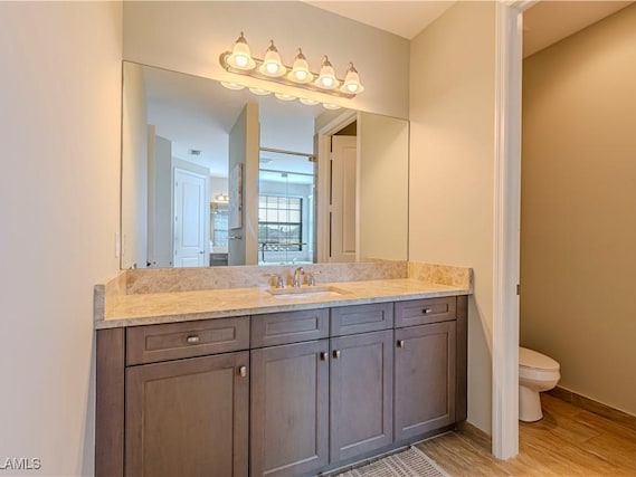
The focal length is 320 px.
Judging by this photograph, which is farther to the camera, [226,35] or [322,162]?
[322,162]

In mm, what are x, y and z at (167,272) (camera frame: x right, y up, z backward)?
(-818, -182, -1763)

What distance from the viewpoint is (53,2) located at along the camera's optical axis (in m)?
0.74

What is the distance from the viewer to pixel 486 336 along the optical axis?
1838 mm

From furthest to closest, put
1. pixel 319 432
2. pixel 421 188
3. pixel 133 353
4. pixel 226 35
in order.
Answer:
pixel 421 188 > pixel 226 35 > pixel 319 432 > pixel 133 353

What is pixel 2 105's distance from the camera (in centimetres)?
56

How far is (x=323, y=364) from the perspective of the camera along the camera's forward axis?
1552 millimetres

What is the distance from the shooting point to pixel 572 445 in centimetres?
186

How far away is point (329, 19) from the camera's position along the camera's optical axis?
7.05ft

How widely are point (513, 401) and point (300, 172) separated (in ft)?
6.05

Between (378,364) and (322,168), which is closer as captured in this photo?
(378,364)

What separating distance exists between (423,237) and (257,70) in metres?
1.52

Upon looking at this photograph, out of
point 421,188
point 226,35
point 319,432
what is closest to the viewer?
point 319,432

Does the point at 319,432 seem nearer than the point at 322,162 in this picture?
Yes

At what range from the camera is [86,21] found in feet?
3.22

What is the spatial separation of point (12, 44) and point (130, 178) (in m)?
1.16

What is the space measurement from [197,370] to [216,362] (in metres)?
0.08

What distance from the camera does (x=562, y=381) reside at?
2421 mm

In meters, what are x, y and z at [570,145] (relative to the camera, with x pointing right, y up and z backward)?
(1.88, 0.69, -2.39)

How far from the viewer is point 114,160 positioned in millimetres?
1471

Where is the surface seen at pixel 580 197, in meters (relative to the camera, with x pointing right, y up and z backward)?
(1.90, 0.30, -2.33)

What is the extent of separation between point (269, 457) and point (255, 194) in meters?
1.40

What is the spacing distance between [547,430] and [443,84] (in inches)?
90.9
